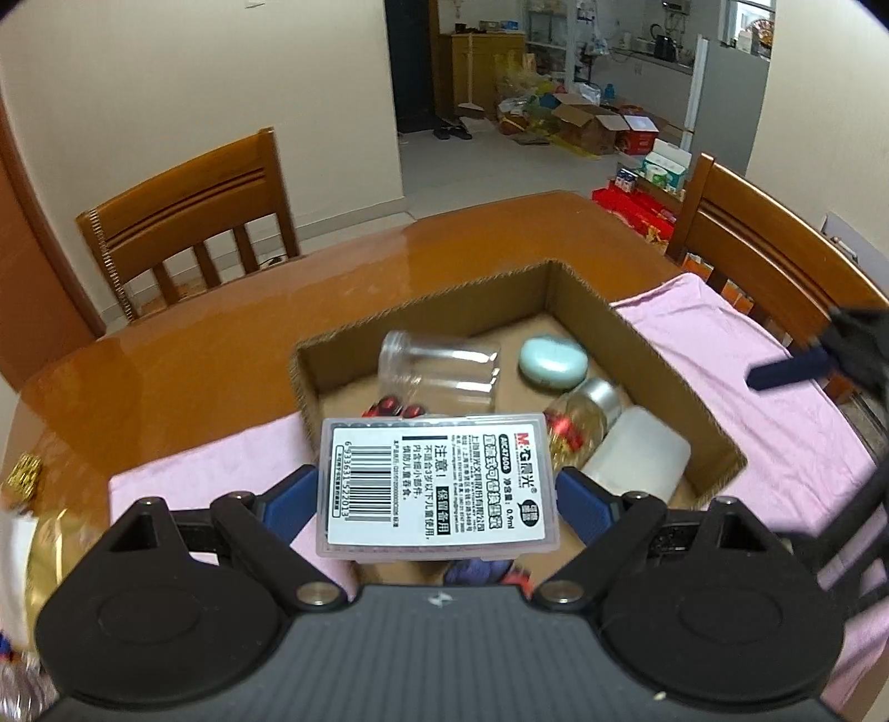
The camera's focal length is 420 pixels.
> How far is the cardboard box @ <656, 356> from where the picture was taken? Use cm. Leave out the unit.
27.6
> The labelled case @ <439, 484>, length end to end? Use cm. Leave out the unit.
8.2
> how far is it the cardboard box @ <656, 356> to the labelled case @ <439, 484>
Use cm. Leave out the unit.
21.7
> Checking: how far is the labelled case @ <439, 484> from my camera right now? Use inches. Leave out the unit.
5.5
